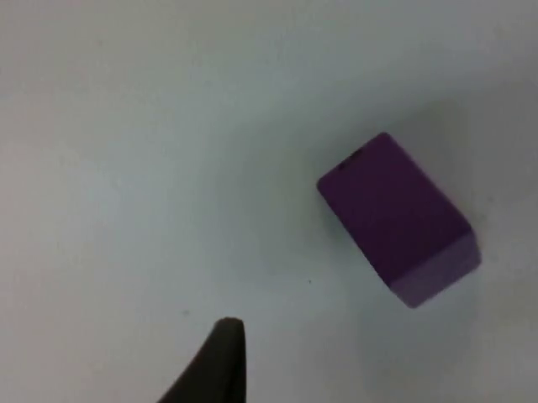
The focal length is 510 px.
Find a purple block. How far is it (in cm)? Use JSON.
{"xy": [415, 238], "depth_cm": 15.0}
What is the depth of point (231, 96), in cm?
16.7
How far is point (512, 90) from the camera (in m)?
0.173
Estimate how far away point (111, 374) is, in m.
0.194
